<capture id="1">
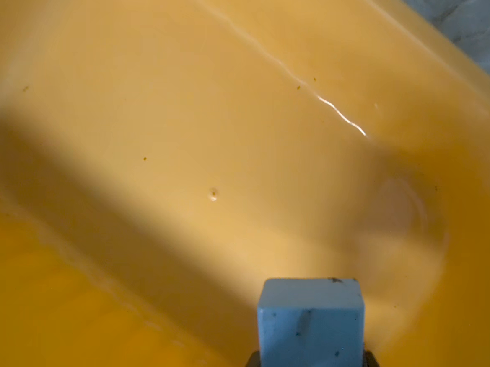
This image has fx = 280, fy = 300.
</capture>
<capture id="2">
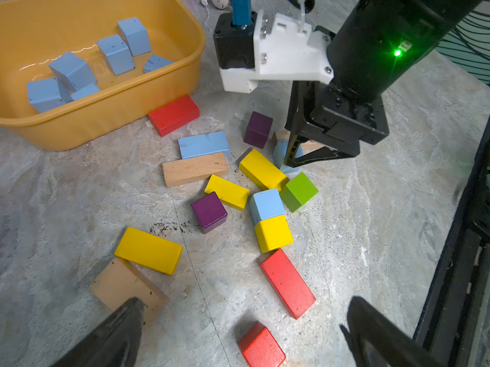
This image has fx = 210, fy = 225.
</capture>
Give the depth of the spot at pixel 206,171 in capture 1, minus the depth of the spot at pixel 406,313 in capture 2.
-9.2 centimetres
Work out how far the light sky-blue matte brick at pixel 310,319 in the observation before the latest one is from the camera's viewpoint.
6.9 centimetres
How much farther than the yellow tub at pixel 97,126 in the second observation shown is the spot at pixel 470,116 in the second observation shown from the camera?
15.7 centimetres
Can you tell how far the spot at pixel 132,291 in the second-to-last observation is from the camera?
15.6 centimetres
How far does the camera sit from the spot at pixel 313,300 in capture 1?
7.1 centimetres
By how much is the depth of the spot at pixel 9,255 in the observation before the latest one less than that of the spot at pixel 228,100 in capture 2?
16.5 centimetres
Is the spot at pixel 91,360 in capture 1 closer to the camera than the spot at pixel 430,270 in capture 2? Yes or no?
yes
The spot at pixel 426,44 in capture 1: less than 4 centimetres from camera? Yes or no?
no
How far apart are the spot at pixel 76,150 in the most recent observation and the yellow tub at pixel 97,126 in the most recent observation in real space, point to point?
4.5 centimetres
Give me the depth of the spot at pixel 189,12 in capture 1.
14.2 centimetres
